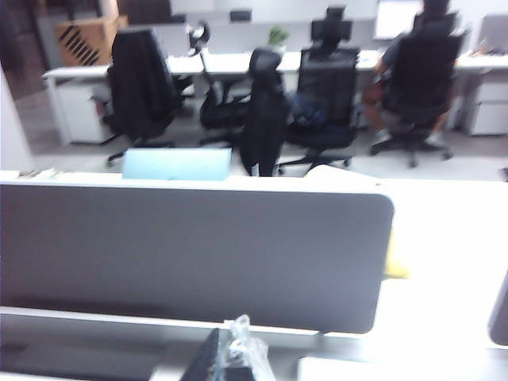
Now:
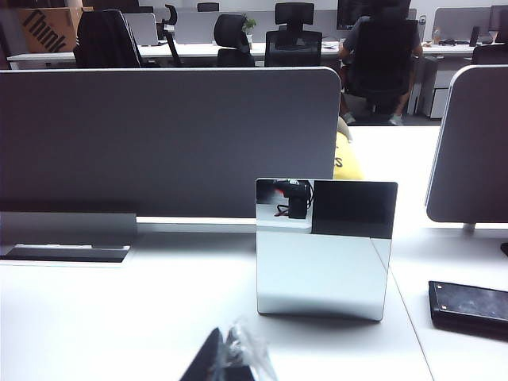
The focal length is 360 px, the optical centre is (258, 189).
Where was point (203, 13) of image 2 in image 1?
[235, 25]
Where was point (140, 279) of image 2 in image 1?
out of view
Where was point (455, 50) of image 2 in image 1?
[504, 64]
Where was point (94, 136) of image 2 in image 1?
[121, 245]
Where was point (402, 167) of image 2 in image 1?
[454, 247]
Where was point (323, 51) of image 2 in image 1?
[359, 66]
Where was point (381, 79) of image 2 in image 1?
[421, 97]
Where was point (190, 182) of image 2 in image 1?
[221, 291]
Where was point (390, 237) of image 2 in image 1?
out of view
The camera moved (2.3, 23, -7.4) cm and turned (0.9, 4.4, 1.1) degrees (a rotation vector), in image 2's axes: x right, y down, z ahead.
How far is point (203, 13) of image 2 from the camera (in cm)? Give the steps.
Match in image 1: (235, 25)
Lens distortion: small
With the camera's turn undone = (235, 25) rotated by (-0.9, -4.4, -1.1) degrees = (204, 31)
Parallax in y = 31 - 13 = 18 px
Pixels from centre = 31 - 189 = -158 px
Depth = (focal length * move down - pixels from centre * move ahead) / parallax = (360 * 23 - (-158) * (-7.4)) / 18 = (8280 - 1169.2) / 18 = 7110.8 / 18 = 395.0 cm
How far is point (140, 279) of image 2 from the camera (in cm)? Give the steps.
Match in image 1: out of view, so can't triangulate
Estimated depth ~ 66.9 cm
